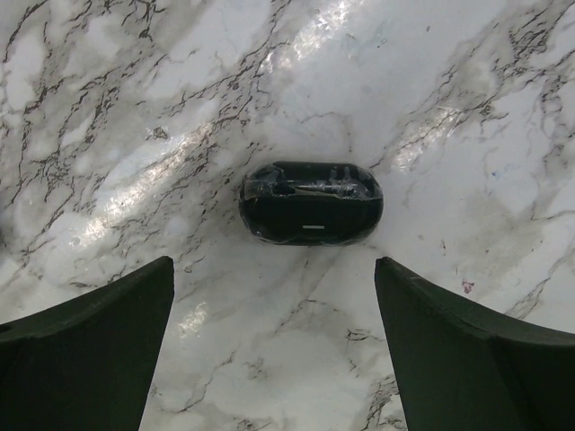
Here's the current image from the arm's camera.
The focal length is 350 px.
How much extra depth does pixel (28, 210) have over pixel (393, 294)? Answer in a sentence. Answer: From the viewpoint, pixel (28, 210) is farther than pixel (393, 294) by approximately 4.9 cm.
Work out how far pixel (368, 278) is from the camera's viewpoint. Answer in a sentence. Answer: Pixel (368, 278) has a depth from the camera of 19.3 cm.
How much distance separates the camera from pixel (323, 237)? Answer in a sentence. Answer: Pixel (323, 237) is at a depth of 16.0 cm.
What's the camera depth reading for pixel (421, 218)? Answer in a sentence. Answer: The photo places pixel (421, 218) at a depth of 18.6 cm.
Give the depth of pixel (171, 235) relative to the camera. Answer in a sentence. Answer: The z-distance from the camera to pixel (171, 235) is 17.9 cm.
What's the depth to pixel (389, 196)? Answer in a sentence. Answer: The distance from the camera to pixel (389, 196) is 18.1 cm.
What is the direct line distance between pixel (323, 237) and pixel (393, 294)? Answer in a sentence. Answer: The straight-line distance between pixel (323, 237) and pixel (393, 294) is 4.7 cm.
